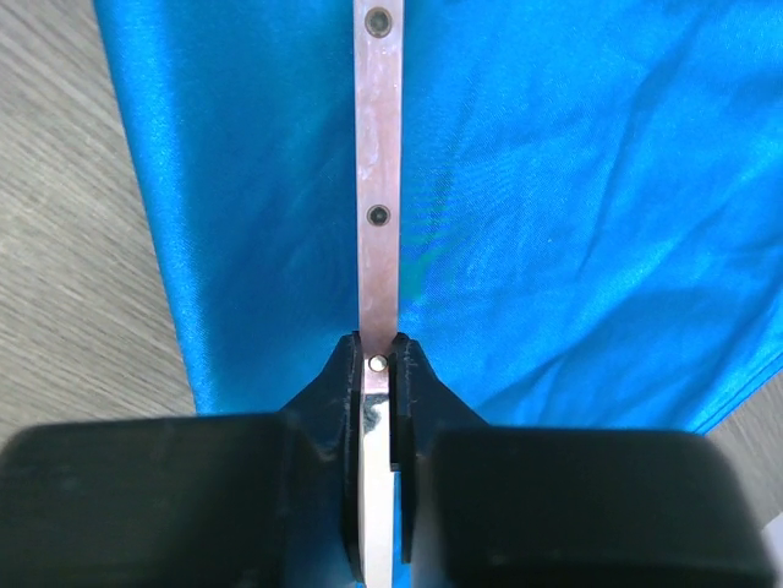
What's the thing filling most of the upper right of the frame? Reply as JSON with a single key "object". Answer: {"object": "blue cloth"}
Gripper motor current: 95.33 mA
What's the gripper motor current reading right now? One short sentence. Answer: The gripper motor current is 95.33 mA.
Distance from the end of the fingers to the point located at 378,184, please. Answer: 2.0 in
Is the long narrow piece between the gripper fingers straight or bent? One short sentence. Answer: The long narrow piece looks straight.
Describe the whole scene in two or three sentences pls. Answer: A blue, slightly wrinkled cloth lies on a greyish wood-grain surface. Two dark gripper fingers come in from the bottom, with a long, narrow pale pinkish strip with round rivet-like marks running between them and up to the top edge.
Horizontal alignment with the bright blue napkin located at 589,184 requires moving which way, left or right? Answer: right
